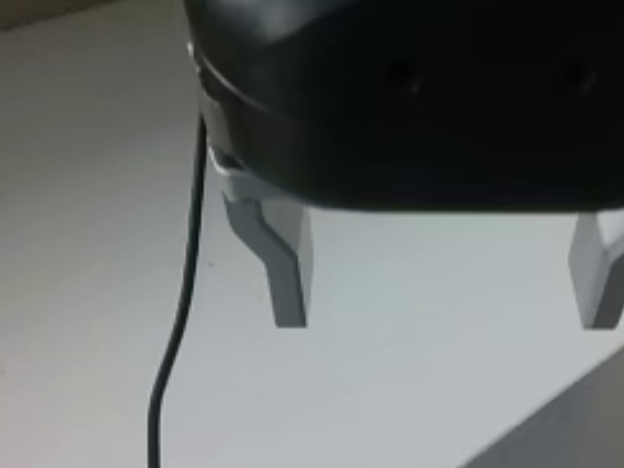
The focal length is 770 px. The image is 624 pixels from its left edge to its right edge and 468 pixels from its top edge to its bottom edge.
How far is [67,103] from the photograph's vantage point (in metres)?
0.70

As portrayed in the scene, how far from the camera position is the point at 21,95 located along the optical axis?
0.72 meters

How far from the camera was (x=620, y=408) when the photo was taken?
13.78 inches

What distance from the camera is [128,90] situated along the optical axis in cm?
71.8

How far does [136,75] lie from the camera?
0.74 m

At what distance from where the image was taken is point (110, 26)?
0.82 m

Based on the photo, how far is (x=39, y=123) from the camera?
0.67 m
